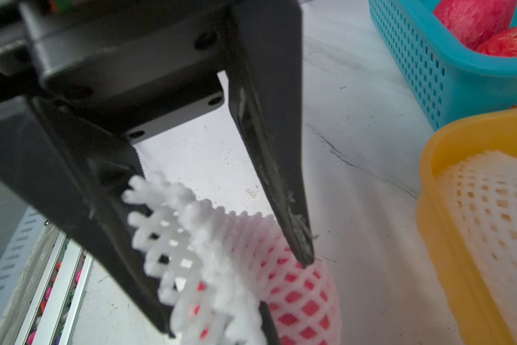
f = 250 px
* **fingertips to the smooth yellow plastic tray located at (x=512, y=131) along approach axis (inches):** 4
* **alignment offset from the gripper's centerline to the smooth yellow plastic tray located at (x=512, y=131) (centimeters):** right: 18, up: 4
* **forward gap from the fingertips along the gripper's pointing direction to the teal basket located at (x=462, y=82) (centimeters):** 12
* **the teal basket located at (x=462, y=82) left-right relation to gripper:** right
